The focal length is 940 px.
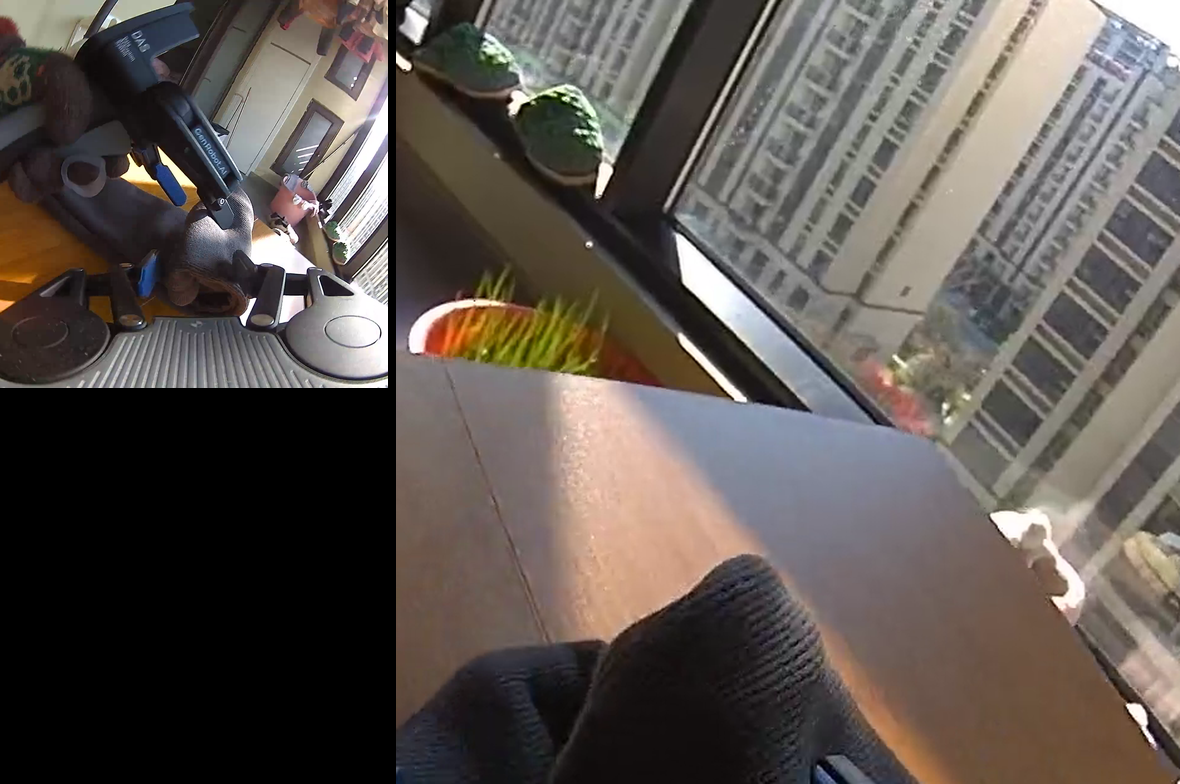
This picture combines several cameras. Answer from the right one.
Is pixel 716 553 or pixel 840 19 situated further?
pixel 840 19

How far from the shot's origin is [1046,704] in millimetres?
326

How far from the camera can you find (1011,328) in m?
1.103

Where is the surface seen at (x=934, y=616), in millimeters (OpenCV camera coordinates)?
(54, 79, 333)

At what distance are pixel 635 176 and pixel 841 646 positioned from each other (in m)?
1.148

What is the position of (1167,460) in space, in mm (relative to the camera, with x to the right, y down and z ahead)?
(432, 61, 1009)

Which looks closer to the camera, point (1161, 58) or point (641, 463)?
point (641, 463)

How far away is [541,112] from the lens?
1.402 m

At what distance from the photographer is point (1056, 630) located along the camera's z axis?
0.375 meters

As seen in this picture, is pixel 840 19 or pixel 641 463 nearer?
pixel 641 463

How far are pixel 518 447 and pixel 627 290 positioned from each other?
39.45 inches

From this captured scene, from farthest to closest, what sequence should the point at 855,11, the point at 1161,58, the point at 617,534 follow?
the point at 855,11 → the point at 1161,58 → the point at 617,534

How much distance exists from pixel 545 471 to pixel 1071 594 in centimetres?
79.8

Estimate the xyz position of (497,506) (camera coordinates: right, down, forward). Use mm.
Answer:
(-81, 31, 254)

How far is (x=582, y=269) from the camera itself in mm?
1316

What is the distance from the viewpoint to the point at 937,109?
1138mm

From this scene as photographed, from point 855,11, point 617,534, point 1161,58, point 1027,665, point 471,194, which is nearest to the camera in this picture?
point 617,534

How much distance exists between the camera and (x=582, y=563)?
0.833 feet

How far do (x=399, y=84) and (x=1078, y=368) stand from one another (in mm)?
1334

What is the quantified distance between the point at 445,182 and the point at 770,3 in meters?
0.661

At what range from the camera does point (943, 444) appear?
45.51 inches

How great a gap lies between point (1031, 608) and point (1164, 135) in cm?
78.9

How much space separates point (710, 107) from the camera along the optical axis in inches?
51.68
